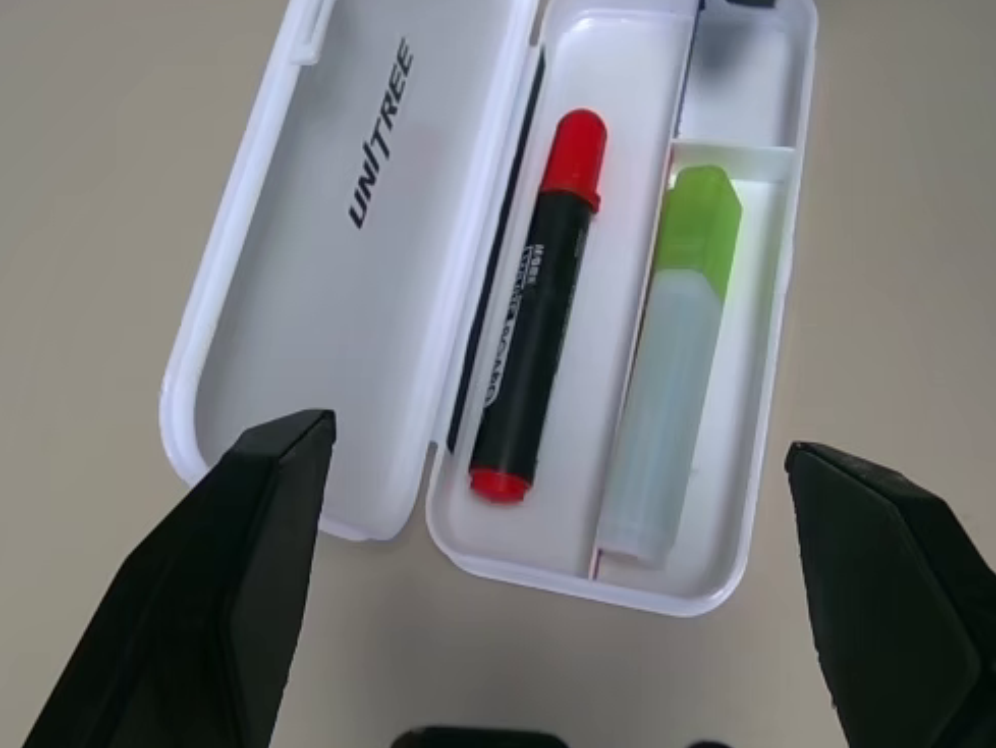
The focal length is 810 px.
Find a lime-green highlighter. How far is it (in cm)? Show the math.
Location: (650, 473)
Edges: (636, 357), (710, 372)
Size in pixels = sqrt((710 - 636)^2 + (372 - 357)^2) = 76 px
True size: about 2.1 cm
Depth = focal length * true size / size in pixels = 810 * 2.1 / 76 = 22.4 cm
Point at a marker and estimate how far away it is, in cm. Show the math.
Location: (504, 459)
Edges: (512, 299), (570, 313)
Size in pixels = sqrt((570 - 512)^2 + (313 - 299)^2) = 60 px
True size: about 1.7 cm
Depth = focal length * true size / size in pixels = 810 * 1.7 / 60 = 22.9 cm
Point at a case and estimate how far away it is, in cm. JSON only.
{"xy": [351, 292], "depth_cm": 19.7}
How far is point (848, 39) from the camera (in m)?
0.251
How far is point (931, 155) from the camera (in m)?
0.232
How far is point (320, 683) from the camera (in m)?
0.222
